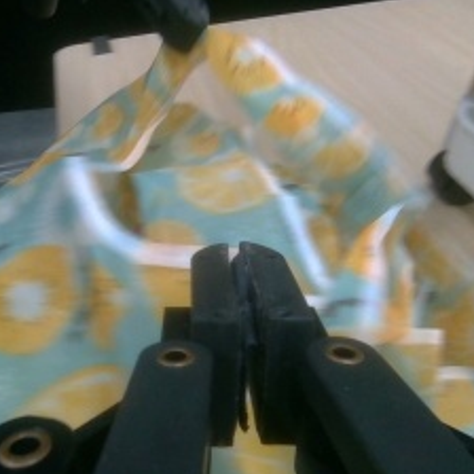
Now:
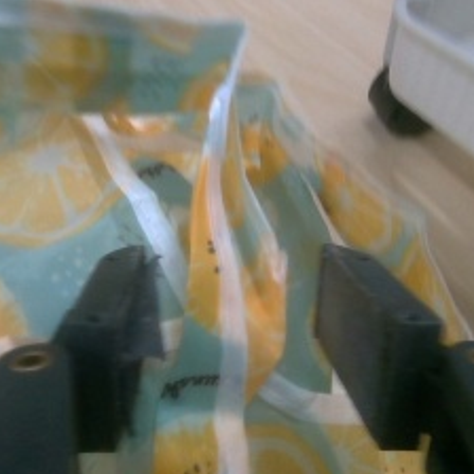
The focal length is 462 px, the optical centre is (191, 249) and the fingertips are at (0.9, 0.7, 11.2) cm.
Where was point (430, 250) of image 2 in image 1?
out of view
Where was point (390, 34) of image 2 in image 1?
[450, 128]
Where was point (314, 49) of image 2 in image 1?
[385, 127]
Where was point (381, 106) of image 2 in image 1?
[437, 179]
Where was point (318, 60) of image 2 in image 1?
[387, 136]
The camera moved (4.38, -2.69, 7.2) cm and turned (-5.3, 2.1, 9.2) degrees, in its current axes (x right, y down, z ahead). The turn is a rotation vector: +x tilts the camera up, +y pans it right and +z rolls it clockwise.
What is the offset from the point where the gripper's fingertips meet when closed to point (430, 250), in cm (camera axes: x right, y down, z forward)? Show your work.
Same point in image 1: out of view, so can't triangulate
Depth ≈ 20.4 cm
Right of the camera = (x - centre x) * depth / focal length = (430 - 191) * 20.4 / 462 = 10.6 cm
Down from the camera = (y - centre y) * depth / focal length = (250 - 249) * 20.4 / 462 = 0.0 cm
From the fingertips = (right, down, depth) - fingertips = (10.6, 0.0, 20.4) - (0.9, 0.7, 11.2) = (9.7, -0.7, 9.2) cm
Between the fingers? no
